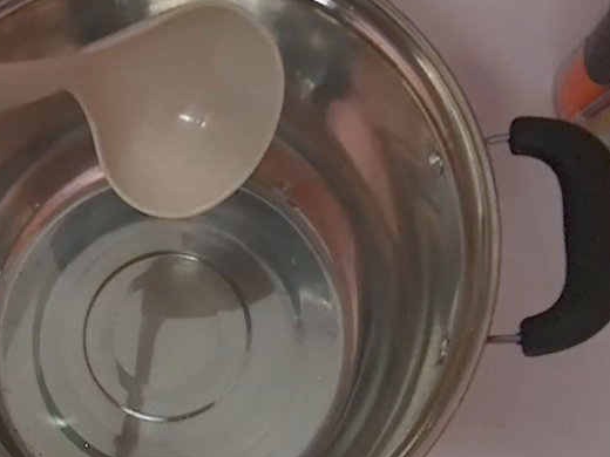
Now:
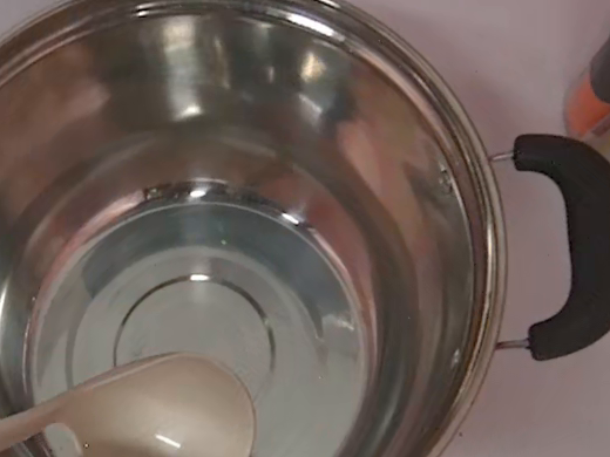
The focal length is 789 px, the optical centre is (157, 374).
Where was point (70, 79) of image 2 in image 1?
[43, 36]
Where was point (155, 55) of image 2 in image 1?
[135, 15]
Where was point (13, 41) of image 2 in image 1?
out of view
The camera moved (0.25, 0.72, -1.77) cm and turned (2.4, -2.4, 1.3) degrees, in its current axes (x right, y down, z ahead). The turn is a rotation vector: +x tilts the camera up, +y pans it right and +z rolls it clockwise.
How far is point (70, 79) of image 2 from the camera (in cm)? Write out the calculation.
In image 1: (43, 36)
Lens distortion: small, but non-square pixels can throw off triangulation
Depth: about 40.2 cm
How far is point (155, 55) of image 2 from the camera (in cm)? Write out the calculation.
In image 1: (135, 15)
Lens distortion: small, but non-square pixels can throw off triangulation
Depth: about 40.0 cm
